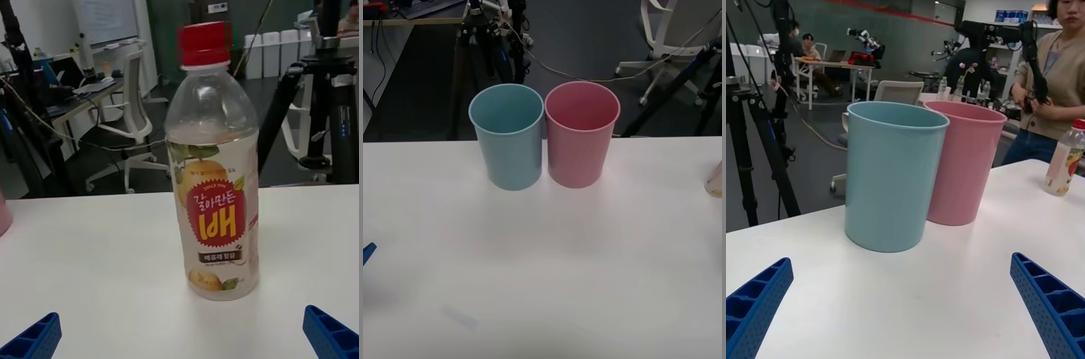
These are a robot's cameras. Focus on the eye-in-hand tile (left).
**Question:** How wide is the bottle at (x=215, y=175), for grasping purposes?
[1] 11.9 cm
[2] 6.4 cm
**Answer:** [2] 6.4 cm

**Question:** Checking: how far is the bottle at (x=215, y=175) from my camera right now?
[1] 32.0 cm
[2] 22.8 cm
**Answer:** [2] 22.8 cm

